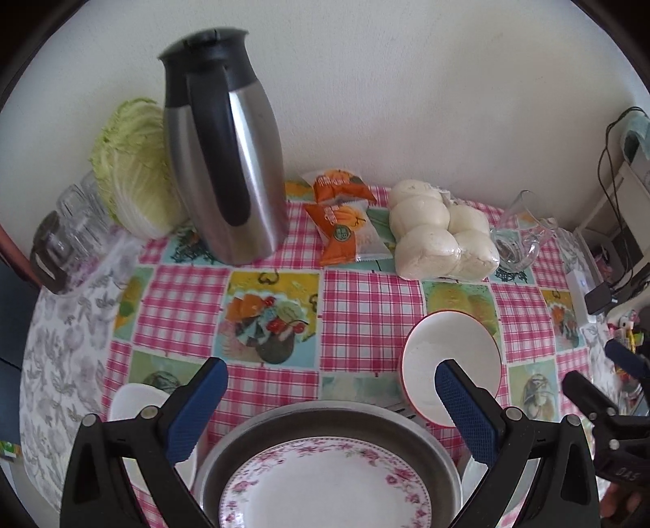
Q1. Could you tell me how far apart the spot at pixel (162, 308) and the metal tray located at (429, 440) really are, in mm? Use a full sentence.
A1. In the real scene, the spot at pixel (162, 308) and the metal tray located at (429, 440) are separated by 338 mm, point to point.

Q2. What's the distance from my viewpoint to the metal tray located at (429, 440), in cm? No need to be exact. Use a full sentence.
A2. From the lens, the metal tray located at (429, 440) is about 17 cm away.

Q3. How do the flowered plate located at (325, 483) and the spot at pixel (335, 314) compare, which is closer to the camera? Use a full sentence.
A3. Depth-wise, of the flowered plate located at (325, 483) and the spot at pixel (335, 314), the nearer is the flowered plate located at (325, 483).

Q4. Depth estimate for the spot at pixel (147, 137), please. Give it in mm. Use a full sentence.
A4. The estimated depth of the spot at pixel (147, 137) from the camera is 184 mm.

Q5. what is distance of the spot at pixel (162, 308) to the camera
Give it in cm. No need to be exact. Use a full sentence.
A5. The spot at pixel (162, 308) is at a depth of 27 cm.

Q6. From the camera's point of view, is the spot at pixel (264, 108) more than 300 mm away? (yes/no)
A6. No

